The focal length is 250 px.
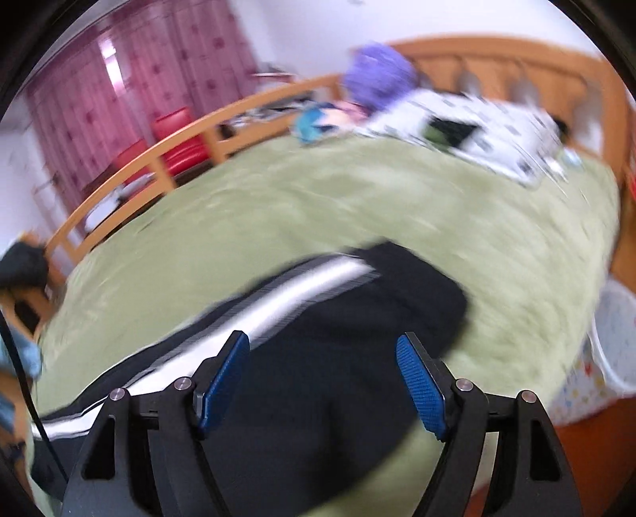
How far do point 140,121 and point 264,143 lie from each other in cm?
165.4

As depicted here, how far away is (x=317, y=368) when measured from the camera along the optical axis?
20.7 cm

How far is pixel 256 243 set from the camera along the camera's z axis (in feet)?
1.448

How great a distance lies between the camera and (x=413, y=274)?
0.227 metres

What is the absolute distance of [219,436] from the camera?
186 mm

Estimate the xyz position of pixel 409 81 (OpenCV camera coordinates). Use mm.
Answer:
(371, -814, 780)

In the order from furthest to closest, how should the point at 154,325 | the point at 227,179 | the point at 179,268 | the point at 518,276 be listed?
the point at 227,179 > the point at 179,268 > the point at 154,325 > the point at 518,276

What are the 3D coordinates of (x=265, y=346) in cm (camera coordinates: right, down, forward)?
(-5.7, 7.4, 23.1)

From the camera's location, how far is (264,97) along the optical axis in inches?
35.12

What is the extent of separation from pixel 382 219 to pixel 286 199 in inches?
9.75

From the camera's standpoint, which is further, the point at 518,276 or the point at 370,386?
the point at 518,276

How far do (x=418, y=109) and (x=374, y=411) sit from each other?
2.948ft

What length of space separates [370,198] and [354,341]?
0.318 metres

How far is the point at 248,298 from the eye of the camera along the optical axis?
0.273 metres

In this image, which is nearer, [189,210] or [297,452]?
[297,452]

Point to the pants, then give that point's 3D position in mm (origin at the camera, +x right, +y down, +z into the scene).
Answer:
(338,358), at (13, 76, 207)

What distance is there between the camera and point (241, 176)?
30.77 inches

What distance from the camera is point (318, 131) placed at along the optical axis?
0.826 meters
